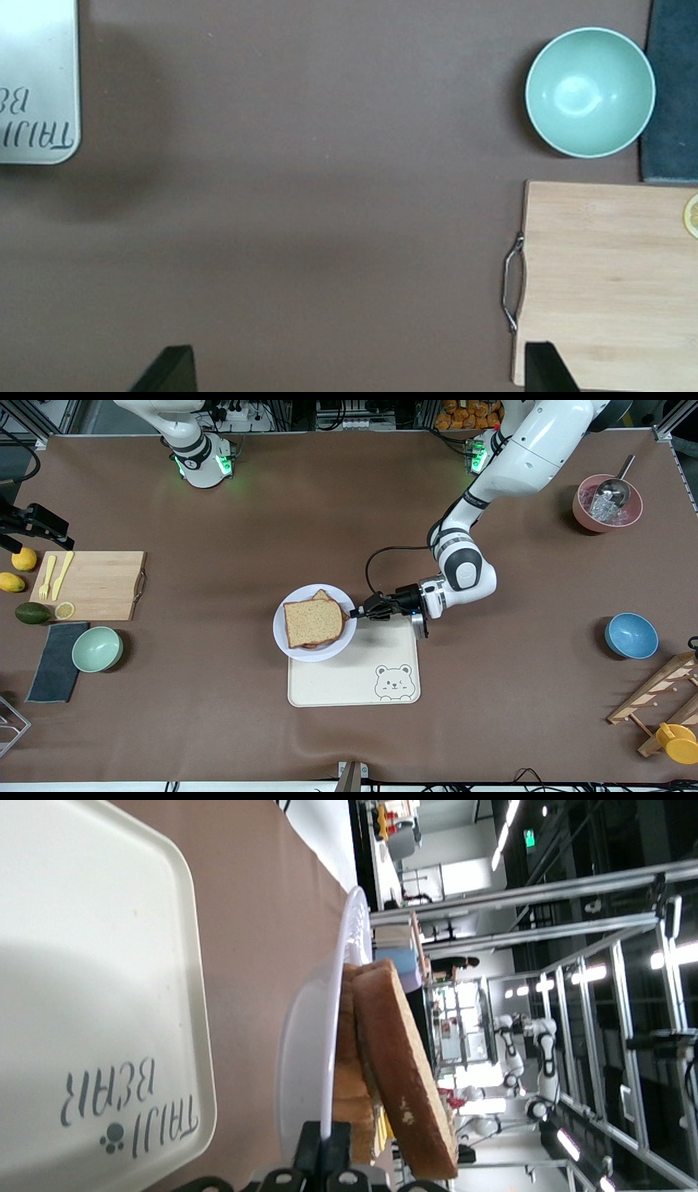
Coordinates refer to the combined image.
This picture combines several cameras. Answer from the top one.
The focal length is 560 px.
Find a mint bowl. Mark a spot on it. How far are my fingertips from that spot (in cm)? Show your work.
Where the fingertips would meet: at (360, 352), depth ≈ 16.4 cm
Mint bowl: at (590, 89), depth ≈ 60.6 cm
Forward = object depth - fingertip depth = 60.6 - 16.4 = 44.2 cm
Right of the fingertips ≈ 22.0 cm
Down from the fingertips ≈ -12.4 cm
Straight-line distance = √(forward² + right² + down²) = √(44.2² + 22.0² + (-12.4)²) = 50.9 cm
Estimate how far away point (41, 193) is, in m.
0.63
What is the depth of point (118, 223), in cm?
63.5
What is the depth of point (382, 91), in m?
0.62
